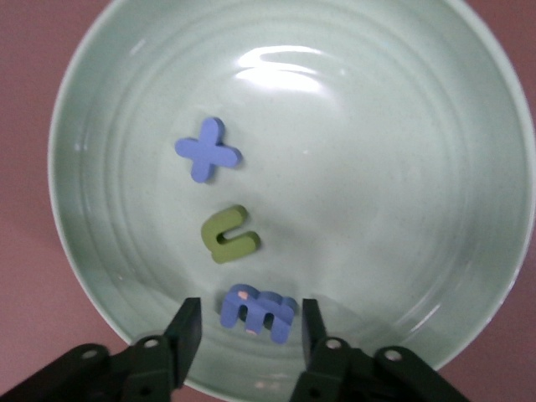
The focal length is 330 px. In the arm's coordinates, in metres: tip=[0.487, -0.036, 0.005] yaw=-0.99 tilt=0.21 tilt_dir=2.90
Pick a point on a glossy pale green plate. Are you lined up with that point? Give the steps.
Glossy pale green plate: at (374, 115)
Where the gripper would land: (251, 325)
Error right in the image ≈ 0.055 m
Error up in the image ≈ 0.102 m
Image right, in the arm's axes = (cos(yaw), sin(yaw)) = (cos(-0.99), sin(-0.99)) = (0.549, -0.836)
Image up, in the arm's axes = (-sin(yaw), cos(yaw)) = (0.836, 0.549)
Move = error right × image right + error up × image up = 0.055 × (0.549, -0.836) + 0.102 × (0.836, 0.549) = (0.115, 0.010) m
Goal = tip + move = (0.487, -0.036) + (0.115, 0.010) = (0.602, -0.026) m
Distance to move = √(0.115² + 0.010²) = 0.115 m
Lined up (within 0.02 m)? 0.115 ≥ 0.02, so no
